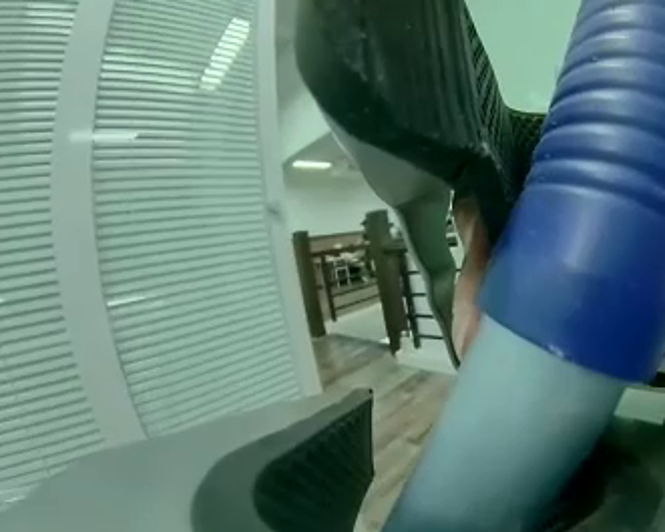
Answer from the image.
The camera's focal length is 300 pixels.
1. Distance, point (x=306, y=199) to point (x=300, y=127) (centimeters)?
approx 137.8 centimeters
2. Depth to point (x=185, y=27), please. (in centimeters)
About 70.2 centimeters.
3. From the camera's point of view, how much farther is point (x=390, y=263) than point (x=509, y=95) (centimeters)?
I'd say 162.0 centimeters.
